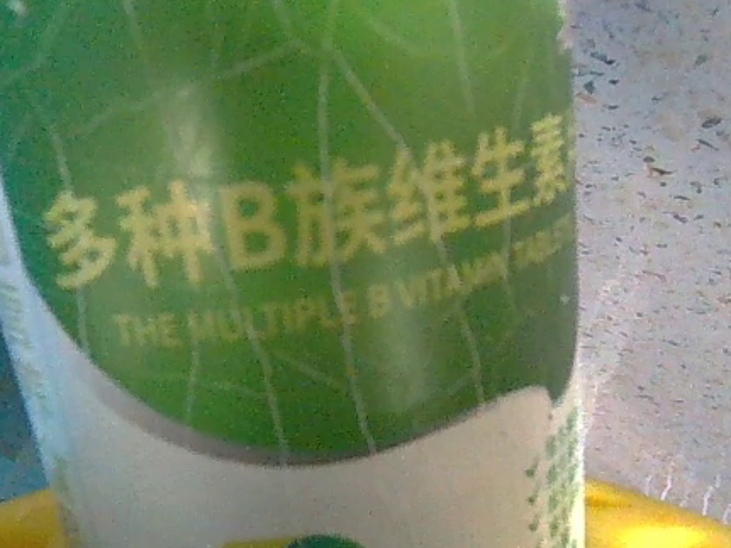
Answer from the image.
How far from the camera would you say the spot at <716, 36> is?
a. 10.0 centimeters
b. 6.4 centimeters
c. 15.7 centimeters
a. 10.0 centimeters
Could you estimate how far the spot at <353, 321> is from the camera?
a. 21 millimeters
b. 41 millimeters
b. 41 millimeters
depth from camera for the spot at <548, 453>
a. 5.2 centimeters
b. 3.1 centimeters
a. 5.2 centimeters
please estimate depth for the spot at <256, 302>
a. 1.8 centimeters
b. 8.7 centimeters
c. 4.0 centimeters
c. 4.0 centimeters
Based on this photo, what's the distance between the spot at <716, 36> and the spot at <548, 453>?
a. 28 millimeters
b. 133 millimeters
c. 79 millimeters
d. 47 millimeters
c. 79 millimeters
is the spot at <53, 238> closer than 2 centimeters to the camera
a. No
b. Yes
a. No
